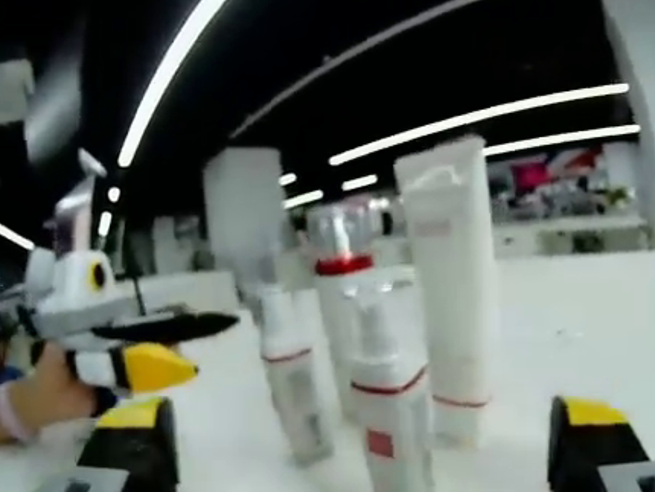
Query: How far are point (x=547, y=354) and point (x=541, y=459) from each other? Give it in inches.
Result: 6.1 inches
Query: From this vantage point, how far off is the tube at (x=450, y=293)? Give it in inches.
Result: 6.7 inches
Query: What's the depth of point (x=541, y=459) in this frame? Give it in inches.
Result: 4.9 inches
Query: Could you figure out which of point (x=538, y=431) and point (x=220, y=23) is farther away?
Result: point (x=220, y=23)
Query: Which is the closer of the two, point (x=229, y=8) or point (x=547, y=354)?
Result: point (x=547, y=354)
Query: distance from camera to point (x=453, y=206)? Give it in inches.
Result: 6.5 inches
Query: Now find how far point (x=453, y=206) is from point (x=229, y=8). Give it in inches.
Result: 117.8 inches
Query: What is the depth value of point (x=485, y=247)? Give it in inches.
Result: 6.3 inches
